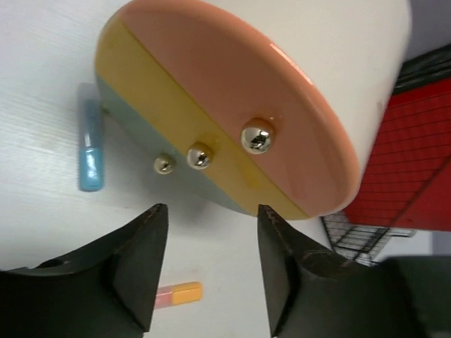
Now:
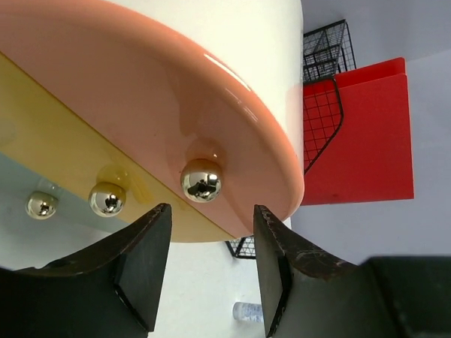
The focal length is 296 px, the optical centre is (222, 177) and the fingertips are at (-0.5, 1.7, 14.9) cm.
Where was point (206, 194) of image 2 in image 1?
[258, 145]
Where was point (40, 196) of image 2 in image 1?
[164, 157]
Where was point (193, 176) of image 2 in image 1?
[249, 131]
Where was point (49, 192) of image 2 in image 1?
[170, 155]
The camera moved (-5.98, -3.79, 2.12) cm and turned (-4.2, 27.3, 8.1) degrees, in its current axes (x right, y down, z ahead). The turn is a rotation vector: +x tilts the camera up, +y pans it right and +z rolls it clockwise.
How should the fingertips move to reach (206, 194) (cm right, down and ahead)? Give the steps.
In image 1: (258, 145)
Lens distortion: small
Without the rotation = (258, 145) rotated by (4.2, -27.3, -8.1) degrees = (105, 125)
Disparity in x = 105 - 206 = -101 px
Pixels from centre = 105 - 222 = -117 px
Depth = (focal length * move right - pixels from centre * move ahead) / disparity = (296 * (-5.98) - (-117) * 2.12) / (-101) = (-1770.08 - (-248.04)) / (-101) = -1522.04 / (-101) = 15.1 cm
Right of the camera = (x - centre x) * depth / focal length = (206 - 222) * 15.1 / 296 = -0.8 cm
Down from the camera = (y - centre y) * depth / focal length = (194 - 177) * 15.1 / 296 = 0.9 cm
Offset = (right, down, depth) - fingertips = (-0.8, 0.9, 15.1) - (-0.5, 1.7, 14.9) = (-0.3, -0.8, 0.2) cm
Between the fingers? maybe
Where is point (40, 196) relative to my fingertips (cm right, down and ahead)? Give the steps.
In image 1: (164, 157)
Lens distortion: small
Without the rotation = (164, 157) rotated by (4.2, -27.3, -8.1) degrees = (-18, 149)
Disparity in x = -18 - 40 = -58 px
Pixels from centre = -18 - 222 = -240 px
Depth = (focal length * move right - pixels from centre * move ahead) / disparity = (296 * (-5.98) - (-240) * 2.12) / (-58) = (-1770.08 - (-508.8)) / (-58) = -1261.28 / (-58) = 21.7 cm
Right of the camera = (x - centre x) * depth / focal length = (40 - 222) * 21.7 / 296 = -13.3 cm
Down from the camera = (y - centre y) * depth / focal length = (196 - 177) * 21.7 / 296 = 1.4 cm
Offset = (right, down, depth) - fingertips = (-13.3, 1.4, 21.7) - (-0.5, 1.7, 14.9) = (-12.8, -0.3, 6.8) cm
Between the fingers? no
